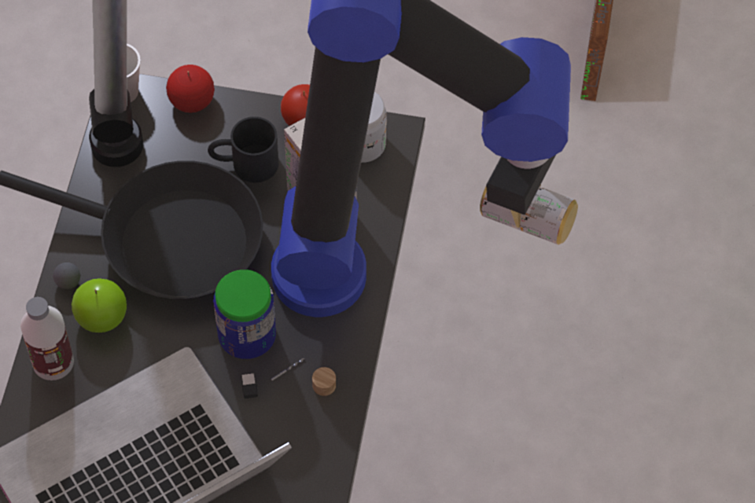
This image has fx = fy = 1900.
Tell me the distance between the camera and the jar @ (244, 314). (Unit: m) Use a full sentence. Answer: The jar @ (244, 314) lies at roughly 2.66 metres from the camera.
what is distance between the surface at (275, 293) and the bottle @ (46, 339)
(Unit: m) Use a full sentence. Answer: The surface at (275, 293) and the bottle @ (46, 339) are 0.36 metres apart.
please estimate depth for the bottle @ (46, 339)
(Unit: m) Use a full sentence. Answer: The picture puts the bottle @ (46, 339) at a depth of 2.64 metres.
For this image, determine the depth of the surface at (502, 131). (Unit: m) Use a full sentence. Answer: The z-distance from the camera to the surface at (502, 131) is 2.35 metres.
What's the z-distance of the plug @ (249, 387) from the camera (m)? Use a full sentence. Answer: In camera coordinates, the plug @ (249, 387) has a depth of 2.73 metres.
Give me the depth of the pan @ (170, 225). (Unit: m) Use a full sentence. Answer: The camera is separated from the pan @ (170, 225) by 2.87 metres.
